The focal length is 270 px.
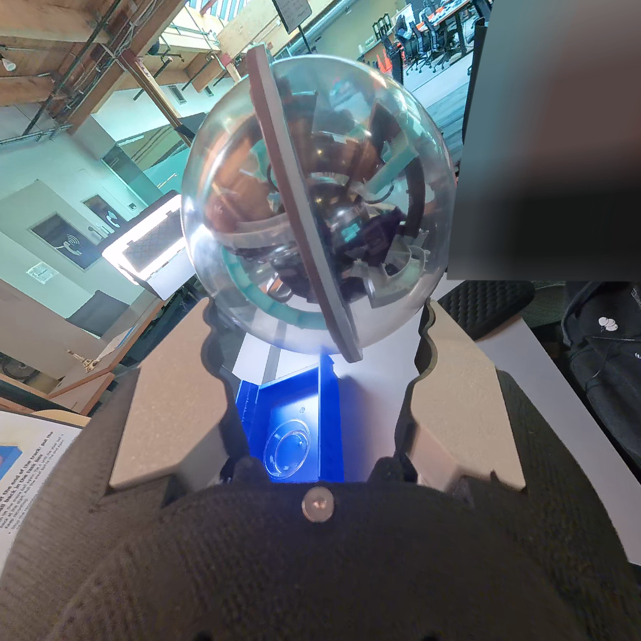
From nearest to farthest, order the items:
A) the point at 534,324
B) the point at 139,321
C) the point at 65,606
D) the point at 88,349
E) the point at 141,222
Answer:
the point at 65,606 → the point at 534,324 → the point at 141,222 → the point at 139,321 → the point at 88,349

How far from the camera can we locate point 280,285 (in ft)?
0.345

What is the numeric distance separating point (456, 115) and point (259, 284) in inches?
181.19

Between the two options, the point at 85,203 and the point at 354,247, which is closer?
the point at 354,247

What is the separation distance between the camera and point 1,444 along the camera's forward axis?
379 mm

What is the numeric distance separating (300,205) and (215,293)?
0.190 ft

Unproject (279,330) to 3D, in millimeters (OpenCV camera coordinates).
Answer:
(-18, 4, 116)

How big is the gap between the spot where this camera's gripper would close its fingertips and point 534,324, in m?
0.557

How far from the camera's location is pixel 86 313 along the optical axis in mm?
2316

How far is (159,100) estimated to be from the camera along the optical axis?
4374 millimetres

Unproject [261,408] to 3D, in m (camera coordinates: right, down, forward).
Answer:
(-0.137, 0.205, 0.627)

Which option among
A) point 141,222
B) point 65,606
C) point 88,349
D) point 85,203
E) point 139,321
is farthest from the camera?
point 85,203

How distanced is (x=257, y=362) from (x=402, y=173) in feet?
2.547

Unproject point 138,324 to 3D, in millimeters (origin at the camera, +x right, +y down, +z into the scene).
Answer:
(-1229, 24, 1815)

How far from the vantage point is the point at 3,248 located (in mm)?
3626

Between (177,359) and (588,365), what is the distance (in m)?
0.497

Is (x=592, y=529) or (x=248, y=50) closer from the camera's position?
(x=592, y=529)

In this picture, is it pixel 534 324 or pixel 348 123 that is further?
pixel 534 324

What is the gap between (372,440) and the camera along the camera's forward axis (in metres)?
0.472

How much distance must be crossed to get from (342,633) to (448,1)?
758.0 centimetres

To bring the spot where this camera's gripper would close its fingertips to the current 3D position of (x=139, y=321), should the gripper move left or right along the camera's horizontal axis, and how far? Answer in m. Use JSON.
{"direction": "left", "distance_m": 1.254}

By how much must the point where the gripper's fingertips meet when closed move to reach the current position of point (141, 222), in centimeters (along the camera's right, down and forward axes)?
(-37.2, -18.8, 40.5)

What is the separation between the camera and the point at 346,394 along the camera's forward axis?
566 mm

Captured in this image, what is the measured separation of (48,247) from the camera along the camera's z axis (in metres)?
4.009

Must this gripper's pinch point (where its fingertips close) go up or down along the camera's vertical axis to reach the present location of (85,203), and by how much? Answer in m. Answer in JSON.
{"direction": "up", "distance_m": 2.033}

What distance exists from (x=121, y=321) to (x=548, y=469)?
2717 mm

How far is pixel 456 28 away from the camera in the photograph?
4.892m
